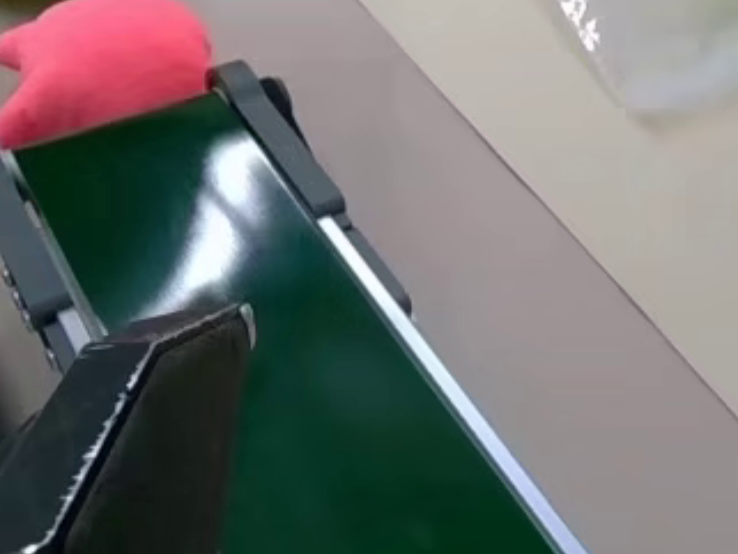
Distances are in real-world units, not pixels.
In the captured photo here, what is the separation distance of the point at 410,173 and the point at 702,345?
15.6 cm

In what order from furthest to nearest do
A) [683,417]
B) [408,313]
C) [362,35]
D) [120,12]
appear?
1. [362,35]
2. [120,12]
3. [683,417]
4. [408,313]

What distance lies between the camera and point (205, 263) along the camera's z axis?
1.007 feet

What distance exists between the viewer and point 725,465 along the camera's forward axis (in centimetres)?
33.6

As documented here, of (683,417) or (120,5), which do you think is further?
(120,5)

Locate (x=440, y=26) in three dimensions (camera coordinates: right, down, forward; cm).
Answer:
(4.0, -14.0, 51.1)

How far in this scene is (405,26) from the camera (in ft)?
1.674

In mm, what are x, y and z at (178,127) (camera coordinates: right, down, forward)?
(-70, -55, 349)

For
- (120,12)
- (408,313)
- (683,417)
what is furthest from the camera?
(120,12)

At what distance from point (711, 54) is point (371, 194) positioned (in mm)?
223

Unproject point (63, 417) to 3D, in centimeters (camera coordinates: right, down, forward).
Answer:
(-2.2, 1.0, 7.0)

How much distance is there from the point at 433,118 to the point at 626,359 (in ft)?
0.538

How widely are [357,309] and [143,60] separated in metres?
0.179

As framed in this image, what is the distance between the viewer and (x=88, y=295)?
0.968 ft

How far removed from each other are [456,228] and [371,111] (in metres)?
0.088

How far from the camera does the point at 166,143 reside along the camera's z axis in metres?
0.343

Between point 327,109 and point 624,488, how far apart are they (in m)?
0.238

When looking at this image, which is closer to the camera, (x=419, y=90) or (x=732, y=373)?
(x=732, y=373)

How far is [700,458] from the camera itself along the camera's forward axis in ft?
1.111

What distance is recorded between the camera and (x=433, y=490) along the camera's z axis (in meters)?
0.256

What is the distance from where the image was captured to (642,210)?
425 millimetres

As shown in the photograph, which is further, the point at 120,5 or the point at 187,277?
the point at 120,5

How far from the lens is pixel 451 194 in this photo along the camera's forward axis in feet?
1.404
